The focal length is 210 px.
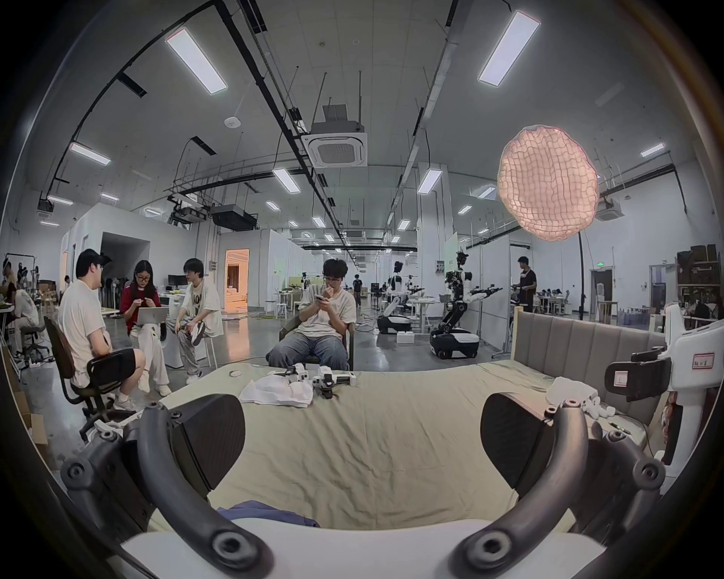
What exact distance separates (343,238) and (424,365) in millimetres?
6442

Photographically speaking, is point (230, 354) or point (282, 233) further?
point (282, 233)

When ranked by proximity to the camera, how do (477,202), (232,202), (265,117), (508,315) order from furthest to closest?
1. (477,202)
2. (232,202)
3. (265,117)
4. (508,315)

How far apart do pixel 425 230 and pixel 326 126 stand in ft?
14.91

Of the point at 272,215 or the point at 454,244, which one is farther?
the point at 272,215

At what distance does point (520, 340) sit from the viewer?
3.943ft

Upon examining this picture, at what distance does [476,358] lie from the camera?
2727 mm

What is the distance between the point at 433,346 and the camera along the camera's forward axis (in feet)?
9.62

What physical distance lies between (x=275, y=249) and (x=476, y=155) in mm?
7512

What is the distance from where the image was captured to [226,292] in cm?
682.7

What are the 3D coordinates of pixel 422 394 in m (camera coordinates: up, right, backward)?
(-0.509, 0.295, -0.941)

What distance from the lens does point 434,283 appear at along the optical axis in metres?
6.14

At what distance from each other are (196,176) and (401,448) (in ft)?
30.09

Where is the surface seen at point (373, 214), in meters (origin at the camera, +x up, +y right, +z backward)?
(3.042, 0.459, -8.281)

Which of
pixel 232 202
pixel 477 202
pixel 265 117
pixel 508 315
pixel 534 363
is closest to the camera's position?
pixel 534 363

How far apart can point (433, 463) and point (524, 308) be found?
4193 millimetres

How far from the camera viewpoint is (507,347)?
2677 millimetres

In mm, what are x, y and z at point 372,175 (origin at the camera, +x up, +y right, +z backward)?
(4055, 364, -6901)

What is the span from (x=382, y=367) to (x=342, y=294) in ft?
4.13

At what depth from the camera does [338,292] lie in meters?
1.93

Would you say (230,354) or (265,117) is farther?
(265,117)

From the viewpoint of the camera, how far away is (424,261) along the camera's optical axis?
20.709 ft

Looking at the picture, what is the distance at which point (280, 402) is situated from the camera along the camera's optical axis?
801 millimetres
